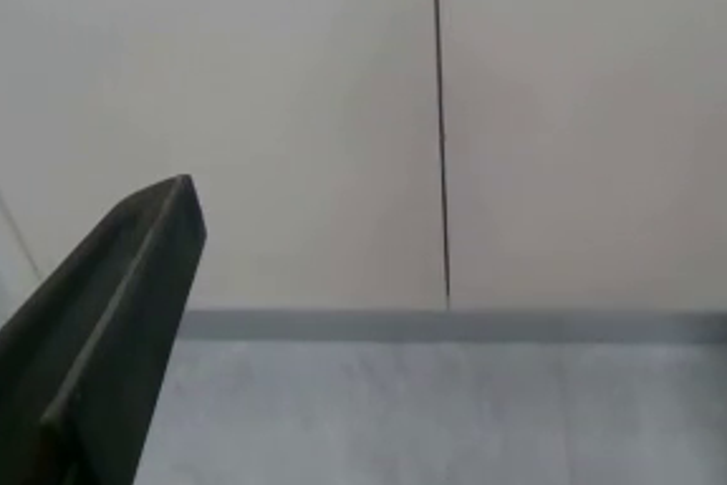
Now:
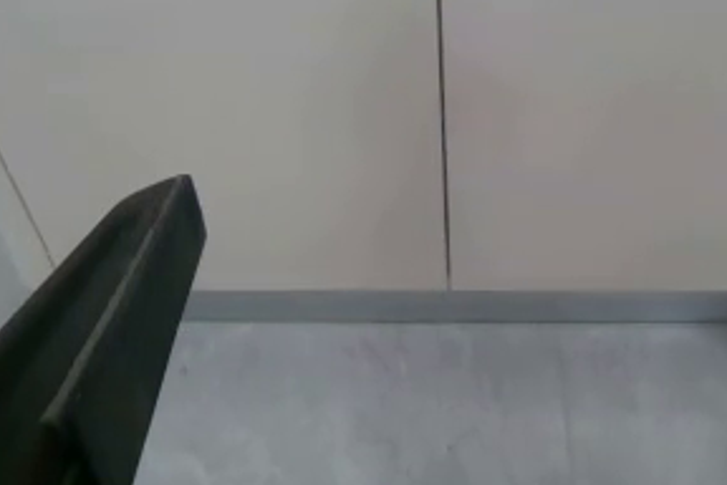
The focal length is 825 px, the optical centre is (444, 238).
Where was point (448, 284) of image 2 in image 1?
[447, 301]
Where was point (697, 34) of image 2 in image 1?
[705, 51]
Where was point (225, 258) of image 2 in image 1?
[219, 274]
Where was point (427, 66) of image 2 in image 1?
[426, 84]
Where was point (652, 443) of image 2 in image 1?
[656, 466]
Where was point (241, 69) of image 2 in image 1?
[234, 86]
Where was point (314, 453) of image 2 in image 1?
[310, 476]
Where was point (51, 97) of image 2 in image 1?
[39, 114]
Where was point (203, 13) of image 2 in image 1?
[194, 30]
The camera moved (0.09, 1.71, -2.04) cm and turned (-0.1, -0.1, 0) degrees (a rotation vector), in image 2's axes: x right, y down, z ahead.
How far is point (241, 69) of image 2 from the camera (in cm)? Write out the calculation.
Match in image 1: (234, 86)
Lens distortion: small
Corrected for the turn = (234, 86) rotated by (0.1, 0.1, 0) degrees = (235, 85)
Parallax in y = 85 − 69 = 16 px
Pixels from centre = 85 − 238 = -153 px
Depth = (focal length × move down − pixels from centre × move ahead) ÷ parallax = (825 × 1.71 − (-153) × (-2.04)) ÷ 16 = (1410.75 − 312.12) ÷ 16 = 1098.63 ÷ 16 = 68.7 cm
